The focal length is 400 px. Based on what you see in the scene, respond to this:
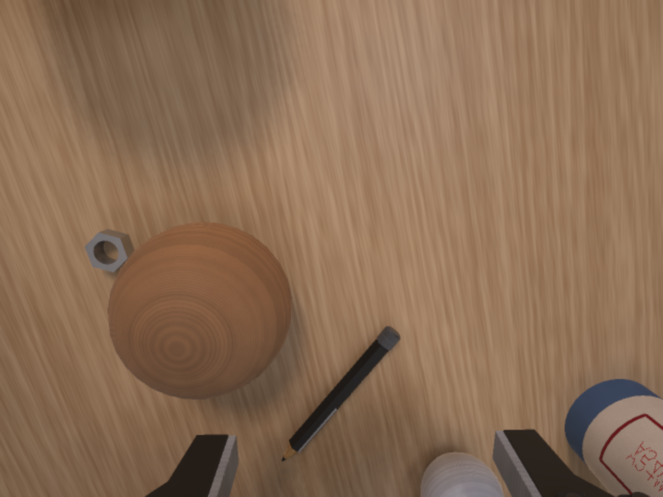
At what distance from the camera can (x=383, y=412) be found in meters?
0.209

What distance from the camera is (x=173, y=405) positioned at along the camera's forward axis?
0.666 feet

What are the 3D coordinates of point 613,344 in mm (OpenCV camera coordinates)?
(144, 49, 204)

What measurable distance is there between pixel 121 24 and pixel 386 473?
248mm

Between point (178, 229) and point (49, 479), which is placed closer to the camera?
point (178, 229)

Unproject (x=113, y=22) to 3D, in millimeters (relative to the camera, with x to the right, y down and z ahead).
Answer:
(-88, -91, 161)

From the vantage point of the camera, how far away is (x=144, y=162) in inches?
6.87

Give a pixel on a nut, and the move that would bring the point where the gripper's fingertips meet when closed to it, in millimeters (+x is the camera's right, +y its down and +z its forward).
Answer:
(102, 256), offset (-113, -55, 62)

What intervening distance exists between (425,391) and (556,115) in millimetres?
145

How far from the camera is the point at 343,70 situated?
169 mm

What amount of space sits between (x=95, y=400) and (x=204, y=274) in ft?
0.414

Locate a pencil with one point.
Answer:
(342, 390)

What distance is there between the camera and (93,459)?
0.209 metres

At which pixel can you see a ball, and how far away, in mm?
[199, 311], 124 mm

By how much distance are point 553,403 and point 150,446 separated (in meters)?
0.212

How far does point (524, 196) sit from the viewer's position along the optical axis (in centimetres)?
18.5

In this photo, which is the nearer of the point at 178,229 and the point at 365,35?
the point at 178,229

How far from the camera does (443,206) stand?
0.184 m

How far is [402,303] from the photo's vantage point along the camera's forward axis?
0.195 meters

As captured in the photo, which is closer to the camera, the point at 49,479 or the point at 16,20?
the point at 16,20
